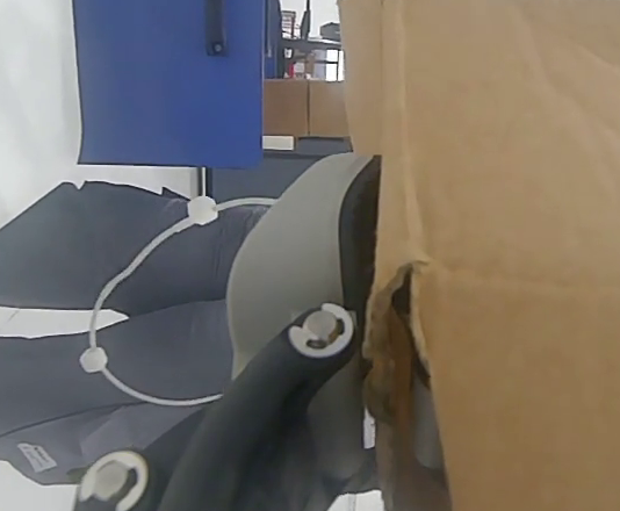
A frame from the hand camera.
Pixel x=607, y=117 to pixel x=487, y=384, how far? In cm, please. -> 5.8 centimetres
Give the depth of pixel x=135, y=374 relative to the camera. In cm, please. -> 74.9 centimetres
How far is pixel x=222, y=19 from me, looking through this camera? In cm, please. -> 62.1 centimetres
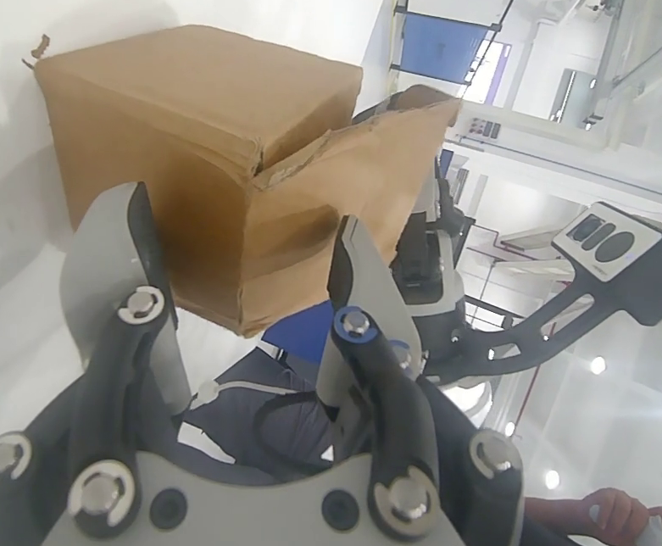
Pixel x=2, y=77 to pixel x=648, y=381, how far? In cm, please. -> 658.8 centimetres
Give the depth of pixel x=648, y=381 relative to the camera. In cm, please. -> 533.2 centimetres
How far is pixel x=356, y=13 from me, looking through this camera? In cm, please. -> 47.0 centimetres
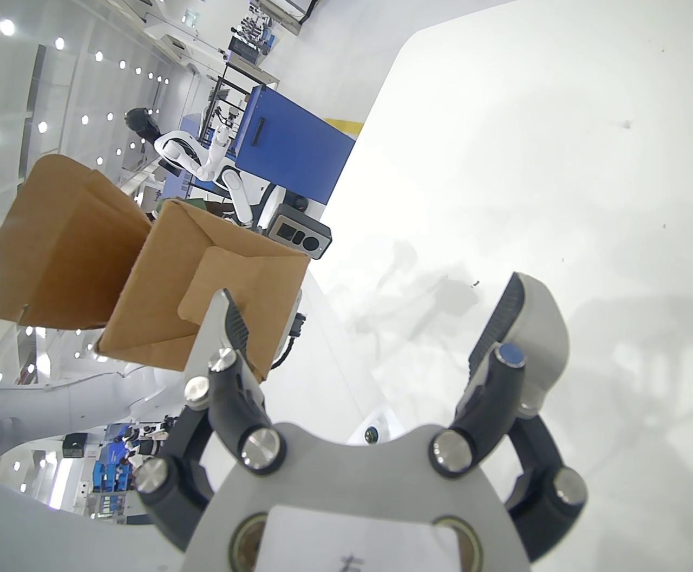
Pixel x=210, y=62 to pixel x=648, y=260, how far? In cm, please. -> 699.1 centimetres
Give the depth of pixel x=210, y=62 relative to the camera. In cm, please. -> 483.4 centimetres
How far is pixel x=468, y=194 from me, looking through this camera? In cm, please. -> 35.5 centimetres
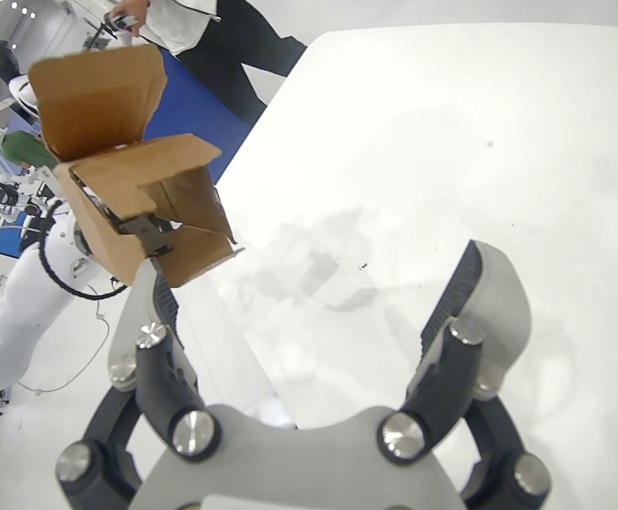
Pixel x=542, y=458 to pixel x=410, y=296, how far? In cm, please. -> 17.2 centimetres
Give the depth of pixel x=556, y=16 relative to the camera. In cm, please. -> 103.3 centimetres
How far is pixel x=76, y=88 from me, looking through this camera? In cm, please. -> 15.1 centimetres
